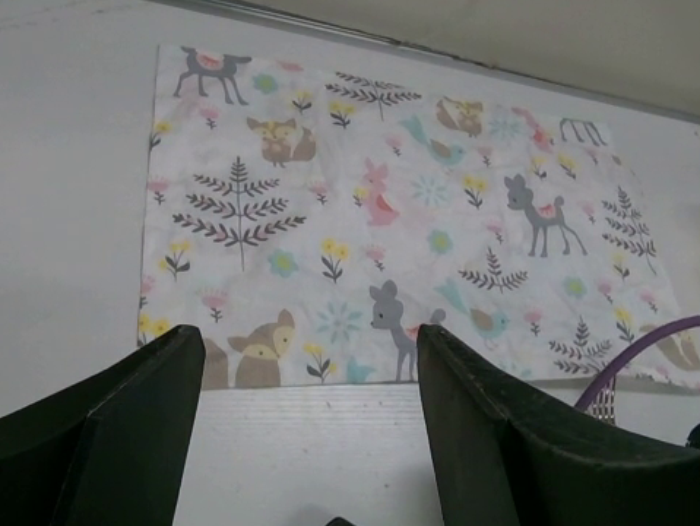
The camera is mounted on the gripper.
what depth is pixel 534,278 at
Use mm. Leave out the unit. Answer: 571
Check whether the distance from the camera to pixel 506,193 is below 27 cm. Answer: no
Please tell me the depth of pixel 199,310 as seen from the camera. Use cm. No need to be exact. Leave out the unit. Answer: 44
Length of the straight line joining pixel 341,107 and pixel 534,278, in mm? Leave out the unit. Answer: 264
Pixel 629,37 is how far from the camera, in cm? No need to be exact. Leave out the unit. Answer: 75
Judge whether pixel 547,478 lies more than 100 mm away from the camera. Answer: no
